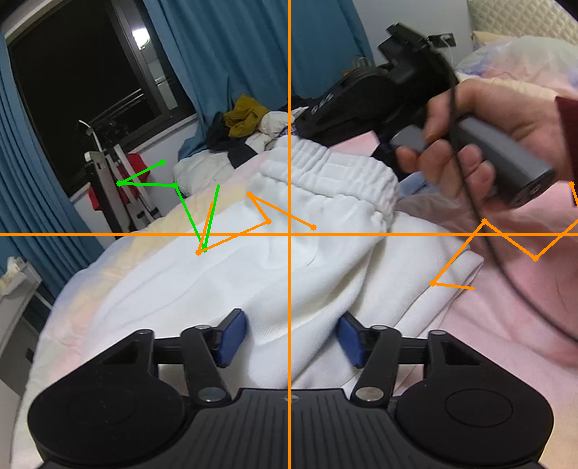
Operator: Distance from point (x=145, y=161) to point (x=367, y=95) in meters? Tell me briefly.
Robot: ~1.64 metres
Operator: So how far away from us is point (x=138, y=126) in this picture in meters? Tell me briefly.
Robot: Maybe 1.40 metres.
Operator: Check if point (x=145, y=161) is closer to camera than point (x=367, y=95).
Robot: no
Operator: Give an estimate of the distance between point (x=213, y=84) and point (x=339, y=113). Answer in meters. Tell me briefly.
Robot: That's roughly 1.53 metres.
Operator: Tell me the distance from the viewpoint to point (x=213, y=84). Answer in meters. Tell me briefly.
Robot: I'd say 1.30 metres.
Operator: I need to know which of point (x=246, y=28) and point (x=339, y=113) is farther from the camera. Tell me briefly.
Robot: The farther one is point (x=246, y=28).
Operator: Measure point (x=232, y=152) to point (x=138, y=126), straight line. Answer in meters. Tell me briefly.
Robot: I'd say 0.87 metres.
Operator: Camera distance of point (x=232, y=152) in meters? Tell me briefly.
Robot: Approximately 1.13 metres.
